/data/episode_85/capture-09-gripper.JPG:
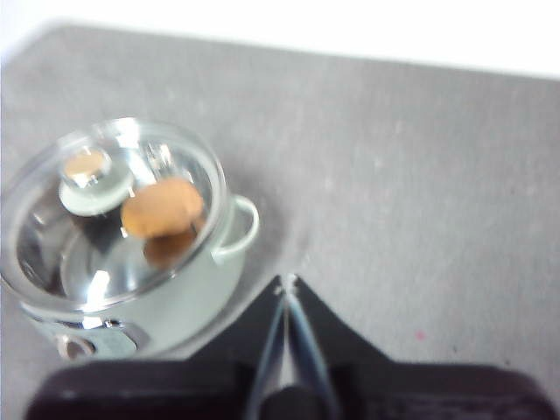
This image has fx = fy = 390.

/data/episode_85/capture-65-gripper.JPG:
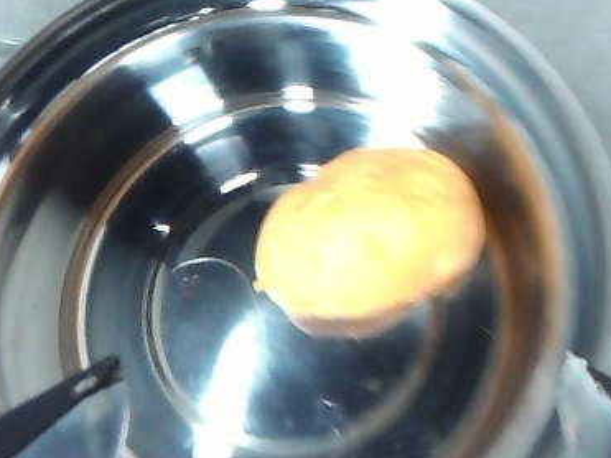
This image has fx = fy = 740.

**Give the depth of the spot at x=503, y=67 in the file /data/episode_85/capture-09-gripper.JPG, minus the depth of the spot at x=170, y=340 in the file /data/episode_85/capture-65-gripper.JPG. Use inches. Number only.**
13.9

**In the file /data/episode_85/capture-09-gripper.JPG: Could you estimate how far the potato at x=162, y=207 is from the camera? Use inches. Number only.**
17.3

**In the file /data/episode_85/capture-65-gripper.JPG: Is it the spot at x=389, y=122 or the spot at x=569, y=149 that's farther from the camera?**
spot at x=389, y=122

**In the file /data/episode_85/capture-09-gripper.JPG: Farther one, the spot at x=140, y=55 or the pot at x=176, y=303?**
spot at x=140, y=55

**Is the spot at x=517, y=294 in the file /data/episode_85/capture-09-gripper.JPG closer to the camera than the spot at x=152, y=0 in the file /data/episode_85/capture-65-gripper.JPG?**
no

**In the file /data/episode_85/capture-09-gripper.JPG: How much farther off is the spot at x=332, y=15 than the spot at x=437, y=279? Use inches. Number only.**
10.0

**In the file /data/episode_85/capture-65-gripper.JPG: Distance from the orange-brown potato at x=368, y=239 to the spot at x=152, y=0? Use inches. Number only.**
4.4

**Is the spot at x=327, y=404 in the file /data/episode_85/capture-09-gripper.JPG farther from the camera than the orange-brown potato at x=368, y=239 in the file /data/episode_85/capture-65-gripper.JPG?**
no

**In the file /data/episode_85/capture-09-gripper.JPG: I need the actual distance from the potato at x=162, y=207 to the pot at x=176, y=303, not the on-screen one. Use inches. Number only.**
4.6

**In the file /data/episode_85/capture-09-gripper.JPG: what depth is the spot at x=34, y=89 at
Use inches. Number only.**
30.2

